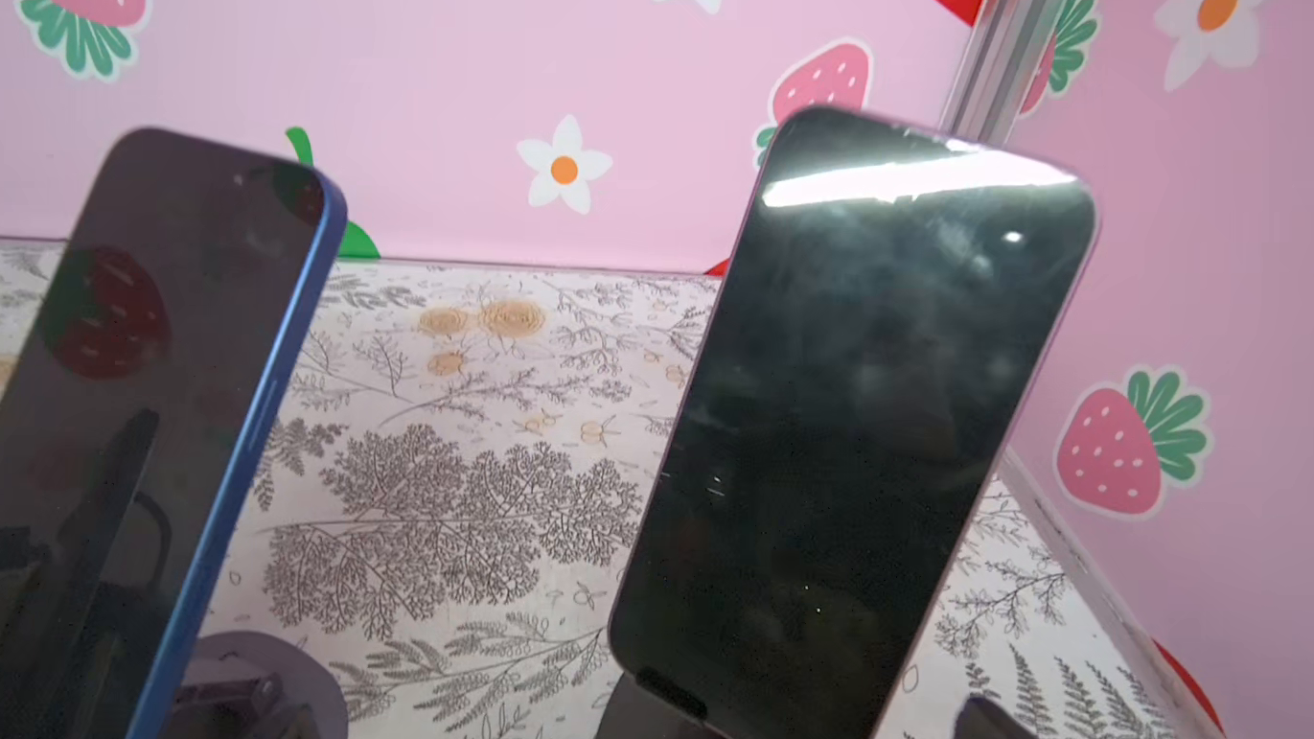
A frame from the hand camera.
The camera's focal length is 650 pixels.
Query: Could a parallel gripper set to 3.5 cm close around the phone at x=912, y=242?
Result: nope
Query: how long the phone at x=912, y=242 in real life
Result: 14.4 cm
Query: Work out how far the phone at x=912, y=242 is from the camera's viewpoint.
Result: 14.1 cm
